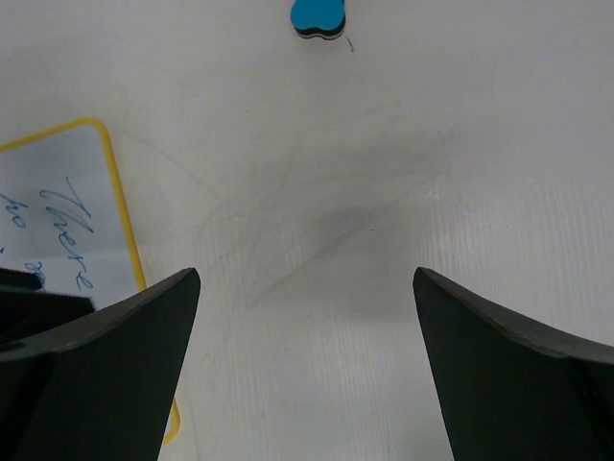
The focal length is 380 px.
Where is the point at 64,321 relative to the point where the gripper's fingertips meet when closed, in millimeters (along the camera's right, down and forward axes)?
(-139, 32, 64)

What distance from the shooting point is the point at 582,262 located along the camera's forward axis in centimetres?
26.5

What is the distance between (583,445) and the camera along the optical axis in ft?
0.207

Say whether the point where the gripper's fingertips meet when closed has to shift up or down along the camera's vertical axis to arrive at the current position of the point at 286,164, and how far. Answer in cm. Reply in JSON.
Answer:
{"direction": "up", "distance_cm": 7.4}

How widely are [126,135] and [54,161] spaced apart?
0.076m

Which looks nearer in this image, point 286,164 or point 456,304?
point 456,304

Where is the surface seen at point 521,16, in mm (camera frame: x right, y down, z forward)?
(152, -156, 264)

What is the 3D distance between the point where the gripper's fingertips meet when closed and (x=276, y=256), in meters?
0.157

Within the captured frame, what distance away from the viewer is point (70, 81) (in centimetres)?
32.8

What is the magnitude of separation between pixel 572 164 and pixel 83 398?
0.311 meters

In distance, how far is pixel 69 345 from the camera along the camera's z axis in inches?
3.07

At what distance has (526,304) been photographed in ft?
0.896

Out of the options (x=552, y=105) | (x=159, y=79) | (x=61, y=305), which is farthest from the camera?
(x=159, y=79)

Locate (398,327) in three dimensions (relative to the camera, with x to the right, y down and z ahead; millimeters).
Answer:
(70, 72, 290)

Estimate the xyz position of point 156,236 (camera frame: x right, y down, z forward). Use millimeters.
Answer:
(-130, 1, 321)

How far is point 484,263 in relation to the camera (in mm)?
277

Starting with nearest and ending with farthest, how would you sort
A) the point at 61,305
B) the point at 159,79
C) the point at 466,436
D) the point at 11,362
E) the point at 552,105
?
1. the point at 11,362
2. the point at 466,436
3. the point at 61,305
4. the point at 552,105
5. the point at 159,79

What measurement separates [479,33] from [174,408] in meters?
0.390

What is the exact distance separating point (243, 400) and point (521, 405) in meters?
0.280

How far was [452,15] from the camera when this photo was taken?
27.2cm

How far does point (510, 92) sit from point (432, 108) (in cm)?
5.6

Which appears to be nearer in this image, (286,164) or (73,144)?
(286,164)

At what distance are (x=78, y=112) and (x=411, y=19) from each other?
0.290 meters

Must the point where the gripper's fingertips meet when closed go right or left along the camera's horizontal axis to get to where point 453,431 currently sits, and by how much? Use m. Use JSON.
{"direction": "right", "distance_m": 0.046}

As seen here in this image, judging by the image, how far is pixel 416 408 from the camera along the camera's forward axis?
29.1cm

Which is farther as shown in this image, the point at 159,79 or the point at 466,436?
the point at 159,79

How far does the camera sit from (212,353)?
319 millimetres
